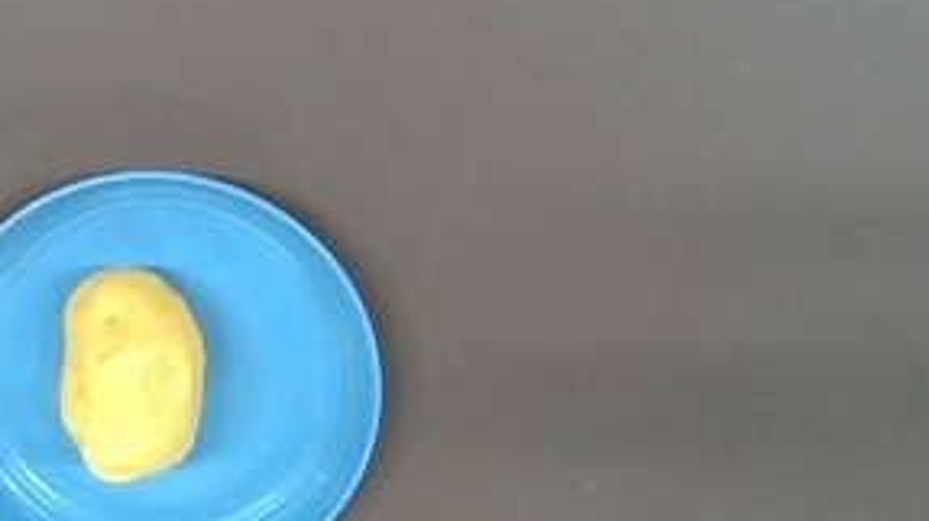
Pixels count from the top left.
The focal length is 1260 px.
Before the grasp: does the potato fit within a 3 centimetres grip aperture? (yes/no) no
What does the potato measure lengthwise, in centimeters? No need to be exact. Spell it out. nine centimetres
How far into the scene is the plate, counting from the camera, in centimeters? No need to be exact. Spell it out. fifty-seven centimetres
Guess how far the potato is from the lens. Measure in centimeters. No need to be exact. Spell it out. fifty-two centimetres
